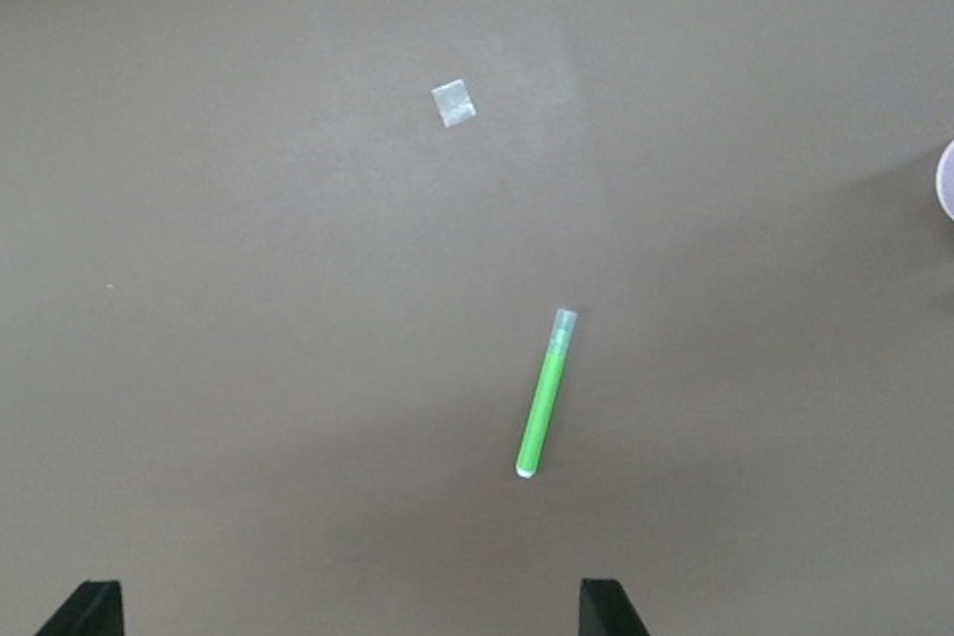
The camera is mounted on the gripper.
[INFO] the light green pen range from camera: 22.9 in.
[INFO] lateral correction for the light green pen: Right.
